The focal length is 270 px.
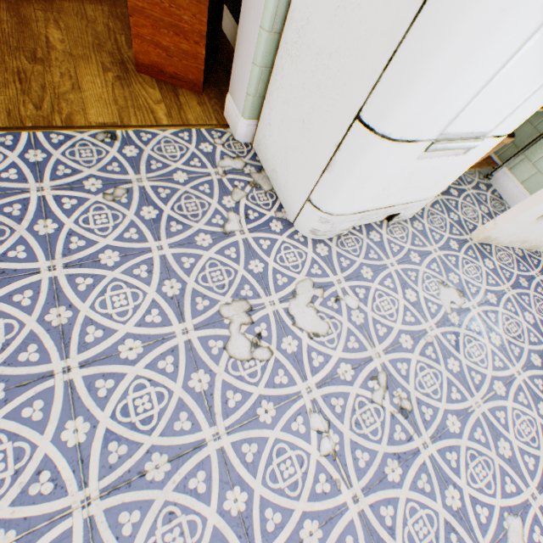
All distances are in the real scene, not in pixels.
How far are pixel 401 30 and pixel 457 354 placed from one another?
1.60 meters

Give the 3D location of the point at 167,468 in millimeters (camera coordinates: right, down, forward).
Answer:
(-376, 715, 983)

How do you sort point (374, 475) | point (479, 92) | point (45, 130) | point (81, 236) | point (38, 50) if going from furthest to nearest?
point (38, 50), point (45, 130), point (81, 236), point (374, 475), point (479, 92)

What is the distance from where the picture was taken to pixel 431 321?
5.39 ft

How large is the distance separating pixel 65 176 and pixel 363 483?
200cm

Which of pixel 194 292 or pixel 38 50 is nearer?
pixel 194 292

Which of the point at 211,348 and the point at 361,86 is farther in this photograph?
the point at 211,348

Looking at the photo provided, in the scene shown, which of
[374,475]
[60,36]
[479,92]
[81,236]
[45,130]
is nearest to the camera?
[479,92]

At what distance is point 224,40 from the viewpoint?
2.39 metres

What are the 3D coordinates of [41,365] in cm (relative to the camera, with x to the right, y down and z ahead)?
(-86, 35, 101)

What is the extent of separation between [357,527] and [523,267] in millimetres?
2243

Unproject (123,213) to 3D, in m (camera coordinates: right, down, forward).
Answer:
(-0.75, -0.29, 1.38)

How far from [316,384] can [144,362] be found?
0.76 metres

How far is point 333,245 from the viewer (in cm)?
169

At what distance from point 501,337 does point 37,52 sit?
11.3 ft

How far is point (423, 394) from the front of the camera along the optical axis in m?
1.41

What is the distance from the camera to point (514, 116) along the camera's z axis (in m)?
1.25

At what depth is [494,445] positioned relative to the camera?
140 cm

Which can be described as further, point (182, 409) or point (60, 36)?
point (60, 36)

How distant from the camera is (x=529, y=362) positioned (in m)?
1.72

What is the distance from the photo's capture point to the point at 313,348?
1350mm

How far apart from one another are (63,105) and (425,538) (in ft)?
9.18

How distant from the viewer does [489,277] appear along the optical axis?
6.53 ft
